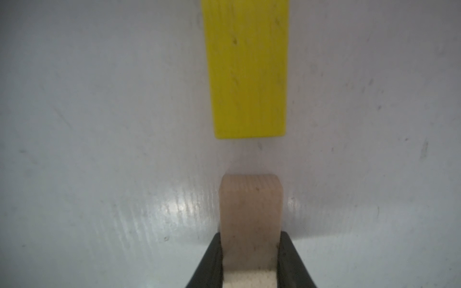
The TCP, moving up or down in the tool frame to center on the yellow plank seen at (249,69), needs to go 0.085 m up.
